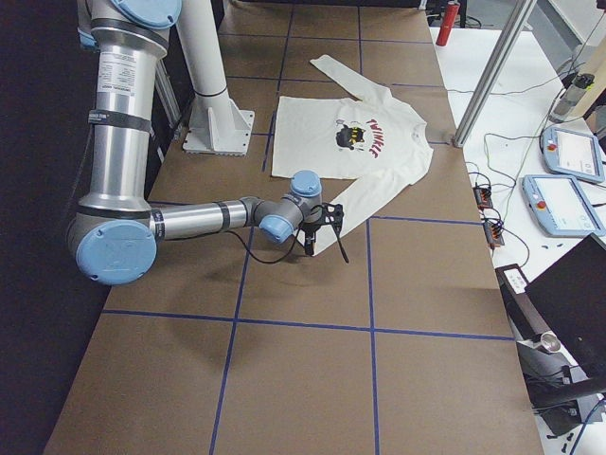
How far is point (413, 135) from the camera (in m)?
1.470
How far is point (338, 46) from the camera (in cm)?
188.3
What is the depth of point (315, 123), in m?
1.523
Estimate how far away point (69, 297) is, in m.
0.963
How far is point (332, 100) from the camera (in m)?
1.617
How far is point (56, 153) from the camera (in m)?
0.861
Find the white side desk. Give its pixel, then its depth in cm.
(501, 139), 162.0 cm
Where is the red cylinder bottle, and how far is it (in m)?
(450, 14), 1.951 m
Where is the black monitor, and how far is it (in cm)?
(571, 294), 86.2 cm
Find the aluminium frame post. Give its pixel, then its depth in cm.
(515, 23), 103.7 cm
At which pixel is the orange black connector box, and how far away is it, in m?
(482, 194), 1.382 m
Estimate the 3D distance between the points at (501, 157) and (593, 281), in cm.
89.5
